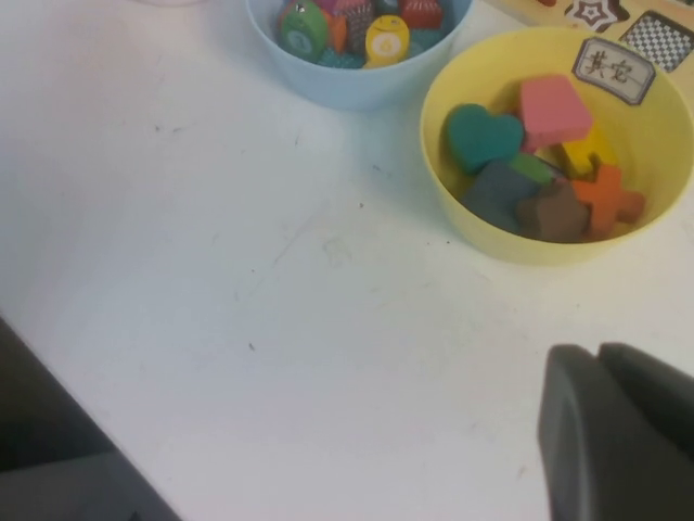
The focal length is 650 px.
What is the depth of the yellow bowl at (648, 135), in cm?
30.6
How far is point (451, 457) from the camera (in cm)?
28.1
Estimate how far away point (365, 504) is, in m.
0.275
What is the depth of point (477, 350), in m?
0.300
